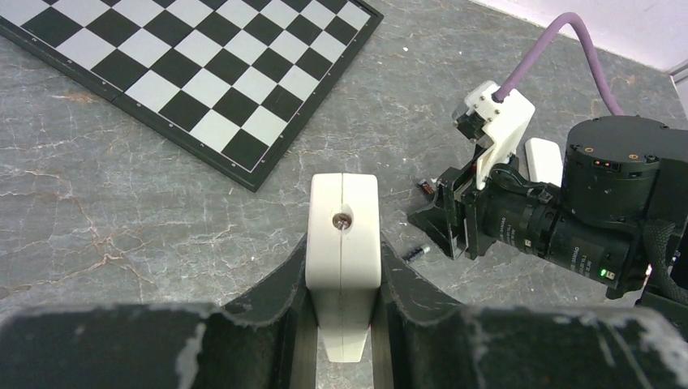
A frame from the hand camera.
the battery at pixel (416,253) rearward offset from the white remote control at pixel (342,230): 302mm
measured distance the battery at pixel (416,253) to the spot at (443,238): 44mm
the spot at (541,209) distance from lens: 274mm
distance from camera to the spot at (311,131): 409mm
depth of the spot at (630,275): 238mm
estimated depth of the spot at (282,44): 411mm
the spot at (443,238) depth from viewpoint: 368mm
